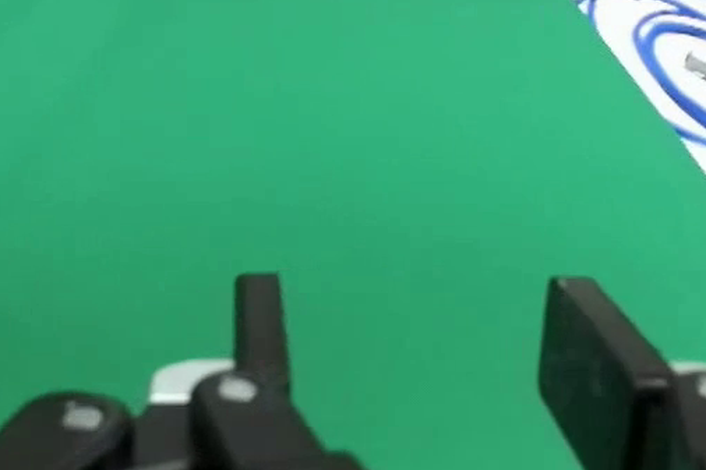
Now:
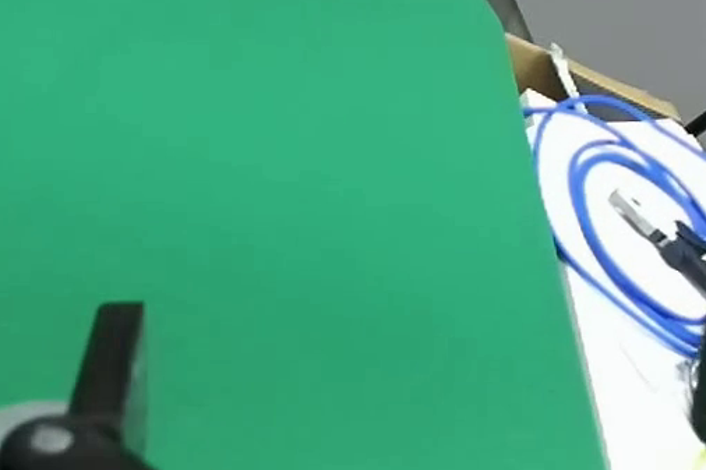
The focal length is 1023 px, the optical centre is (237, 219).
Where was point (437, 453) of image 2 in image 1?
[639, 331]
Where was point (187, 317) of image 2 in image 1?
[327, 249]
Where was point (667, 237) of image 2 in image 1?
out of view
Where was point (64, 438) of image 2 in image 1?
on the gripper
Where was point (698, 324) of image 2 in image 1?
out of view
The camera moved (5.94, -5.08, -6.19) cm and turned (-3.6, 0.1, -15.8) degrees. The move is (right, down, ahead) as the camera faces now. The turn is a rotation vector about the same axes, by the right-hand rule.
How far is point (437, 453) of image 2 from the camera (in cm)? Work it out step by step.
In image 1: (639, 331)
Lens distortion: small
With the camera's turn undone = (639, 331) rotated by (3.6, -0.1, 15.8) degrees = (597, 371)
Parallax in x = 597 − 437 = 160 px
Pixels from centre = 597 − 237 = 360 px
Depth = (focal length × move right − pixels from centre × move ahead) ÷ parallax = (1023 × 5.94 − 360 × (-6.19)) ÷ 160 = (6076.62 − (-2228.4)) ÷ 160 = 8305.02 ÷ 160 = 51.9 cm
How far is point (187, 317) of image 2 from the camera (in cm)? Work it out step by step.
In image 1: (327, 249)
Lens distortion: small
With the camera's turn undone = (327, 249) rotated by (3.6, -0.1, 15.8) degrees = (322, 209)
Parallax in x = 322 − 187 = 135 px
Pixels from centre = 322 − 237 = 85 px
Depth = (focal length × move right − pixels from centre × move ahead) ÷ parallax = (1023 × 5.94 − 85 × (-6.19)) ÷ 135 = (6076.62 − (-526.15)) ÷ 135 = 6602.77 ÷ 135 = 48.9 cm
